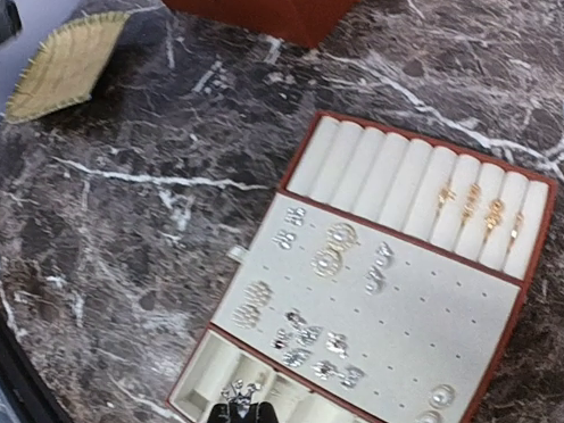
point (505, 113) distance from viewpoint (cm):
22.4
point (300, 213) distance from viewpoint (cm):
22.5
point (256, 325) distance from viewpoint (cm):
21.0
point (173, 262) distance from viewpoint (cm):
27.6
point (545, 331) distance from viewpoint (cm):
17.3
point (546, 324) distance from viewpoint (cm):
17.4
